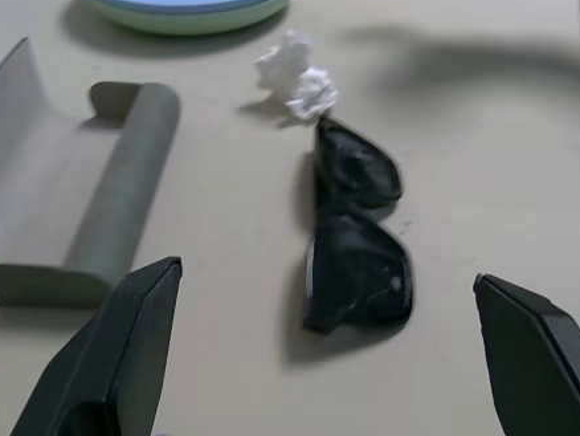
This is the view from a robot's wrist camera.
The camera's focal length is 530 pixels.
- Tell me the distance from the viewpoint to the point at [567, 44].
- Roughly 0.443m
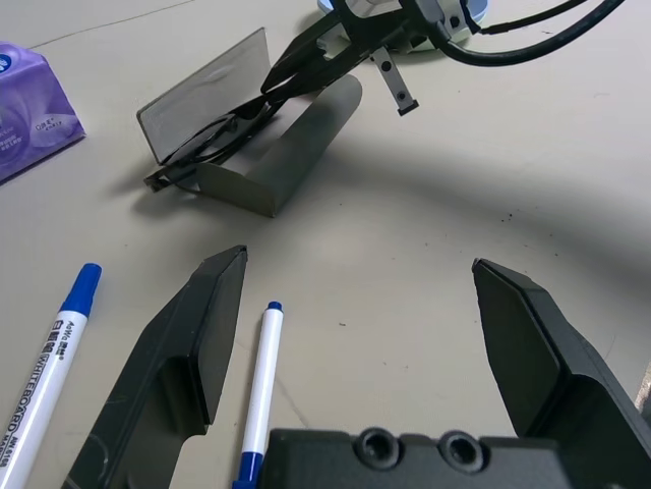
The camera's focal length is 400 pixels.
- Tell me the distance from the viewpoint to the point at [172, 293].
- Roughly 0.221m
